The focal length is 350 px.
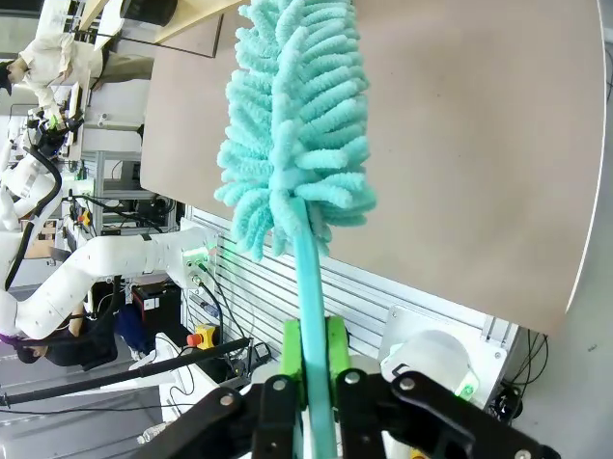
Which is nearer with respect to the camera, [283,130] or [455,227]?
[283,130]

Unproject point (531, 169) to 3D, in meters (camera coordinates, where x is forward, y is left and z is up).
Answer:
(0.351, -0.264, 0.072)

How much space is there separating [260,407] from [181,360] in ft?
2.024

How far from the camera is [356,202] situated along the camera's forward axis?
13.3 centimetres

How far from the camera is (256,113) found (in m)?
0.137

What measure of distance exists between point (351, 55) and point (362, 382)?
12.9cm

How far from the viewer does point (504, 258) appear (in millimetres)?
379

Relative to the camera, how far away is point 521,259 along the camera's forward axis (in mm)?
363

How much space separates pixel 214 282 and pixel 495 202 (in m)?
0.801

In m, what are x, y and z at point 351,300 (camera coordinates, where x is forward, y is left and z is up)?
(0.678, -0.090, -0.139)

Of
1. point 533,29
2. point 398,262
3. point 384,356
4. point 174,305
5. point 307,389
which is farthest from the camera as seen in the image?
point 174,305

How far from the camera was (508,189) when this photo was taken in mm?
375

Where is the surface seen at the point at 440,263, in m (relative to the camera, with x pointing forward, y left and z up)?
(0.444, -0.179, -0.045)

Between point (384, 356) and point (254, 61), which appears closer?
point (254, 61)

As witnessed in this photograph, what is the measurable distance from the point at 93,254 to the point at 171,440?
0.856 metres

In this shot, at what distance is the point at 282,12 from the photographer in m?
0.144

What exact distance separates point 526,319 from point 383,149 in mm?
307

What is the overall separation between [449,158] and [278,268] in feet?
1.607

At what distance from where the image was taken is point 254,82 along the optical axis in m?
0.142

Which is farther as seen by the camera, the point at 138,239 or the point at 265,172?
the point at 138,239

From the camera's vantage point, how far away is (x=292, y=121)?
130 mm

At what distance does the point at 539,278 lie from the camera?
0.344 metres

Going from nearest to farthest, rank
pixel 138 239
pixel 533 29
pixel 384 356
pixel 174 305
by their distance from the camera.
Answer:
pixel 533 29
pixel 384 356
pixel 138 239
pixel 174 305
